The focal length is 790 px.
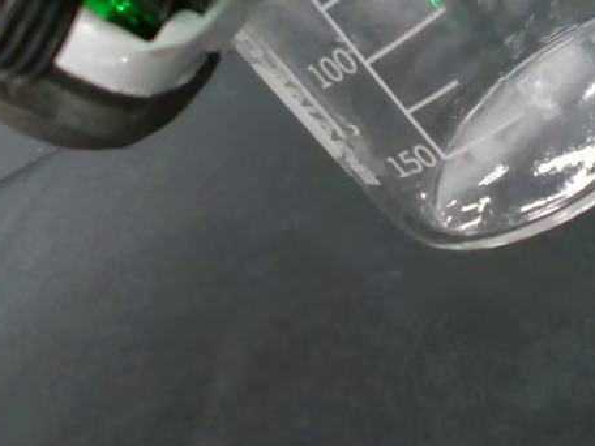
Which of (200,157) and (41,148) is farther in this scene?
(41,148)

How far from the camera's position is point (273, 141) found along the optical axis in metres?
0.346

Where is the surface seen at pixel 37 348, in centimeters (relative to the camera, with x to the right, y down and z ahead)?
(-10.8, 5.3, 34.0)

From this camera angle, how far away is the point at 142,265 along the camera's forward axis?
33.7cm

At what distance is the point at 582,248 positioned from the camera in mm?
196

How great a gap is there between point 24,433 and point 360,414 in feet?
0.500

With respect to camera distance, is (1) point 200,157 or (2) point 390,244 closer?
(2) point 390,244

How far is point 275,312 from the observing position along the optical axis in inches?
10.01

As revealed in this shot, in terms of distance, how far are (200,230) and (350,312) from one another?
0.371ft

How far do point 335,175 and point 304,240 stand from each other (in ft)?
0.105

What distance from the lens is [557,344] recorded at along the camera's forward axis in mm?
180

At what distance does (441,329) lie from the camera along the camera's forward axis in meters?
0.205

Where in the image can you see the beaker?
(517, 91)

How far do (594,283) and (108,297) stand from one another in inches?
8.25

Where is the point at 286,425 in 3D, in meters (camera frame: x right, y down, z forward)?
(-0.003, 0.054, 0.215)

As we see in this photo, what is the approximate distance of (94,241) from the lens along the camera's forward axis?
387 mm

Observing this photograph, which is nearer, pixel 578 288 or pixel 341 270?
pixel 578 288

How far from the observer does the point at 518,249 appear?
0.209m
